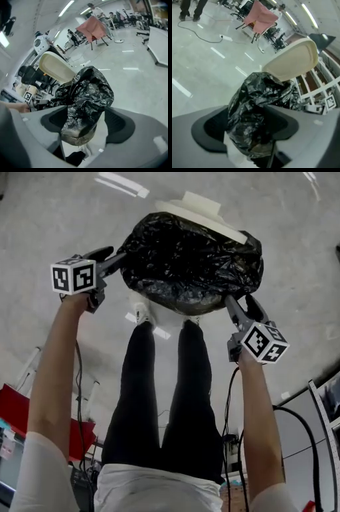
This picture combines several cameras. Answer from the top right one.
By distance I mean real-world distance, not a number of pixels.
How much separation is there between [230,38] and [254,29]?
26.98 inches

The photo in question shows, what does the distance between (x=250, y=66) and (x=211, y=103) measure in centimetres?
72.2

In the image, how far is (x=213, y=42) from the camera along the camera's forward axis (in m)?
0.561

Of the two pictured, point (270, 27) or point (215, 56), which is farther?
point (270, 27)

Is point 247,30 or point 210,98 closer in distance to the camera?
point 210,98

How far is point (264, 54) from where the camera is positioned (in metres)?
1.663

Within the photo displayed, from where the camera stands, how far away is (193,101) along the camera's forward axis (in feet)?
0.970

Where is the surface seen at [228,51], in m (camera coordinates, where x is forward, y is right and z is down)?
(0.686, -0.356, -0.418)

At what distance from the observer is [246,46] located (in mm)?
1105

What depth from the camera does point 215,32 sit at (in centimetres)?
63.4

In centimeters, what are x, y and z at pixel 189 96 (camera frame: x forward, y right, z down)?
(28.3, -43.7, 10.5)

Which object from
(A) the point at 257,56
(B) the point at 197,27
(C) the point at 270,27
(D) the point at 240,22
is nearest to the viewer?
(B) the point at 197,27

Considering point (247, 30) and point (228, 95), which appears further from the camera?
point (247, 30)

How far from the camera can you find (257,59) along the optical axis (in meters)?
1.217

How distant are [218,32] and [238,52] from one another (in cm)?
48.6

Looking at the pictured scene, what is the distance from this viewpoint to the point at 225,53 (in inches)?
25.29

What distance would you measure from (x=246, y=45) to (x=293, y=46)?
1209 millimetres

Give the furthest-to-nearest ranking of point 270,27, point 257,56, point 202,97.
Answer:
1. point 270,27
2. point 257,56
3. point 202,97

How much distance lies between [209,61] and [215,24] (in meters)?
0.924

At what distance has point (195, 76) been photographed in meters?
0.343

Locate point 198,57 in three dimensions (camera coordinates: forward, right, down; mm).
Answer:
(386, -519, -231)

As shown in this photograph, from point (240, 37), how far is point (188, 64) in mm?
1170

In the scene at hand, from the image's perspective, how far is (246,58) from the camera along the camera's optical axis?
92.0cm
